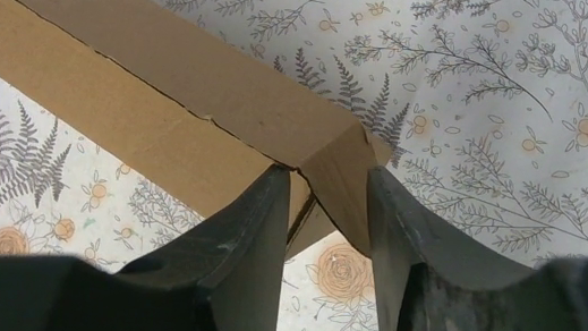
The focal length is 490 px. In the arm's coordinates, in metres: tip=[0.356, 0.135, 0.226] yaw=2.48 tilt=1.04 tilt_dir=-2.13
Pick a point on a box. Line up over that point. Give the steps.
Box: pixel (43, 17)
Where the gripper would land: (335, 175)
Error right in the image ≈ -0.121 m
Error up in the image ≈ 0.066 m
Image right, in the arm's axes = (cos(yaw), sin(yaw)) = (cos(2.48), sin(2.48)) = (-0.789, 0.614)
Image up, in the arm's axes = (-sin(yaw), cos(yaw)) = (-0.614, -0.789)
Move = error right · image right + error up · image up = -0.121 · (-0.789, 0.614) + 0.066 · (-0.614, -0.789) = (0.055, -0.126) m
New position = tip + move = (0.356, 0.135) + (0.055, -0.126) = (0.411, 0.009) m
Distance to move = √(0.055² + (-0.126)²) = 0.137 m
Lined up before moving (within 0.02 m)? 0.137 ≥ 0.02, so no
